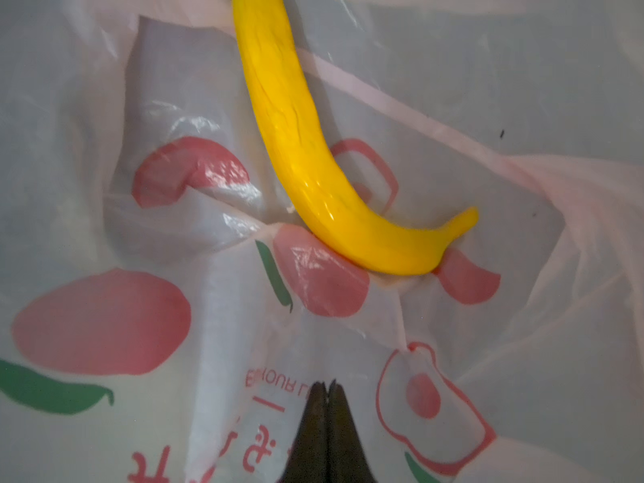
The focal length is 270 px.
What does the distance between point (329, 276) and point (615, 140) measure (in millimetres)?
244

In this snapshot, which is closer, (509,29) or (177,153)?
(177,153)

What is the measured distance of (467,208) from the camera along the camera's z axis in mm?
177

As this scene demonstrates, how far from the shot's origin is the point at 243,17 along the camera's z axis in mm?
134

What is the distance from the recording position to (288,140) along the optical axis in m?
0.136

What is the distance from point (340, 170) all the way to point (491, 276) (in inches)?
5.04

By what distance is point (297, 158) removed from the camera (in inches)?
5.37

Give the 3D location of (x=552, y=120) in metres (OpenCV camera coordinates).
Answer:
(0.165, -0.081, 0.188)

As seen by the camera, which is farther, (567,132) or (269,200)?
(567,132)

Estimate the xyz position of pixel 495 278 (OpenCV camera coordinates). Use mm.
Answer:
(120, 24, 183)

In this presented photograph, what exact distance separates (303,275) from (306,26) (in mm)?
130

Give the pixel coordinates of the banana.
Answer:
(294,146)

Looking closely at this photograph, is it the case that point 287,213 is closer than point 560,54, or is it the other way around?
point 287,213

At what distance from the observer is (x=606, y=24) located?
19.5 centimetres

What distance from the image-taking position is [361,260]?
148 mm

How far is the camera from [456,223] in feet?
0.555

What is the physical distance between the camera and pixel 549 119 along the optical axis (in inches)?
7.37

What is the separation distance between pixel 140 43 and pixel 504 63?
0.710 ft
